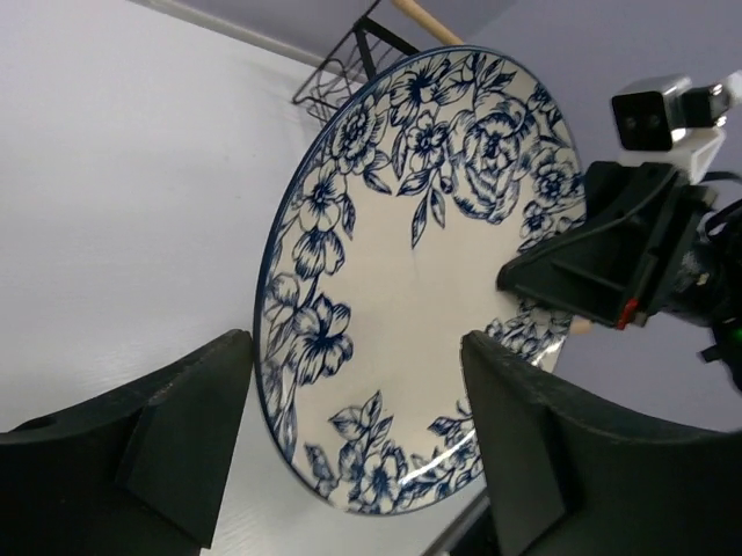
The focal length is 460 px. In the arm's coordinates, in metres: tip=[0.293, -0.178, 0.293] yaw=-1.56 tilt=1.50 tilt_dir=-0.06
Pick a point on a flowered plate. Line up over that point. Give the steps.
Flowered plate: pixel (444, 170)
Spot straight below the gripper: (291, 366)
Error right in the image ≈ 0.038 m
Error up in the image ≈ 0.094 m
Image right, in the arm's axes = (cos(yaw), sin(yaw)) = (cos(-1.56), sin(-1.56)) = (0.011, -1.000)
Image up, in the arm's axes = (-sin(yaw), cos(yaw)) = (1.000, 0.011)
Move = error right * image right + error up * image up = 0.038 * (0.011, -1.000) + 0.094 * (1.000, 0.011) = (0.094, -0.037) m
Target = tip + move = (0.293, -0.178) + (0.094, -0.037) = (0.387, -0.215) m
Distance to move = sqrt(0.094^2 + (-0.037)^2) = 0.101 m
Already lined up (within 0.02 m)? 0.101 >= 0.02, so no
